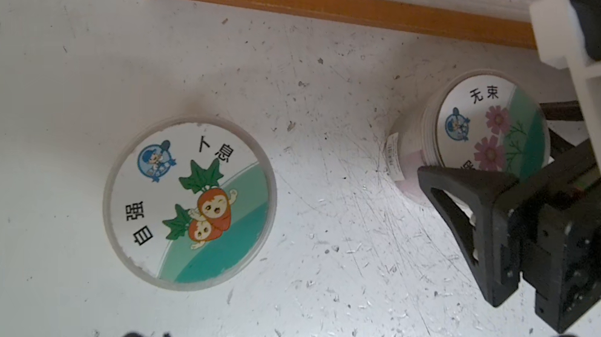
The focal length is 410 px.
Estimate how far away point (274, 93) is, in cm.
31.0
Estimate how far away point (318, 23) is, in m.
0.33
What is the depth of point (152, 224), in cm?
20.0
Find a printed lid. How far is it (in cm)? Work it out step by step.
Location: (190, 196)
Edges: (104, 204), (275, 204)
Size in pixels = 275 − 104 = 171 px
True size ≈ 8.1 cm
Depth = focal length × true size / size in pixels = 410 × 8.1 / 171 = 19.4 cm
